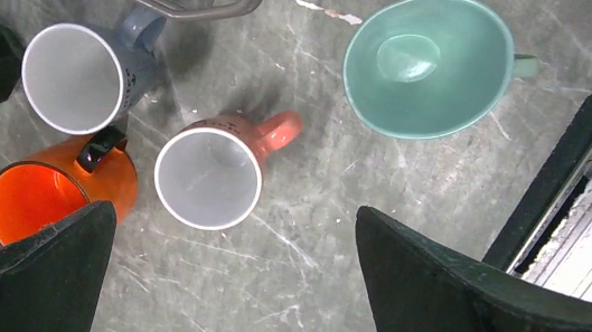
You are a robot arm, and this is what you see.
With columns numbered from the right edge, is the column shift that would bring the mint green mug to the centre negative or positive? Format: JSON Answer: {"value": "positive"}
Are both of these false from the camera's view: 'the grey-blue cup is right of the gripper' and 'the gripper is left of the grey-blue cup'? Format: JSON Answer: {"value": "yes"}
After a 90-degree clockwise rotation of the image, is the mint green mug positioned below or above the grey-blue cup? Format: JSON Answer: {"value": "below"}
